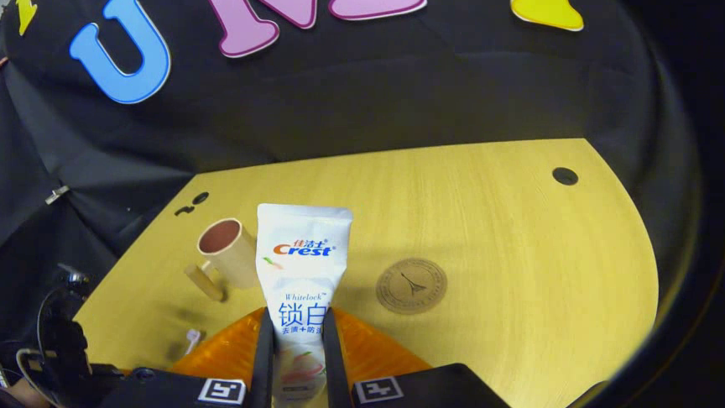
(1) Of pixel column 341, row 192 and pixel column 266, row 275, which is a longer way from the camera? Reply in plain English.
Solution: Comparing pixel column 266, row 275 and pixel column 341, row 192, the more distant object is pixel column 341, row 192.
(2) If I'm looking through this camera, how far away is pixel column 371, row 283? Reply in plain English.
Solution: The camera sees pixel column 371, row 283 at a depth of 36.2cm.
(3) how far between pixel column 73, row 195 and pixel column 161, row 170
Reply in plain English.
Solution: Between pixel column 73, row 195 and pixel column 161, row 170, the distance is 41.6cm.
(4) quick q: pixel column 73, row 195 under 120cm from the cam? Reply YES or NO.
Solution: YES
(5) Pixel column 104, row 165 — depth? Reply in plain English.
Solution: From the look of it, pixel column 104, row 165 is 58.7cm from the camera.
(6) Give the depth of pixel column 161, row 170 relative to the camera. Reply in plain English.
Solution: Relative to the camera, pixel column 161, row 170 sits at a depth of 66.9cm.
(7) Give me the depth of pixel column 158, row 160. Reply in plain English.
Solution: Along the camera's viewing axis, pixel column 158, row 160 is 62.1cm out.
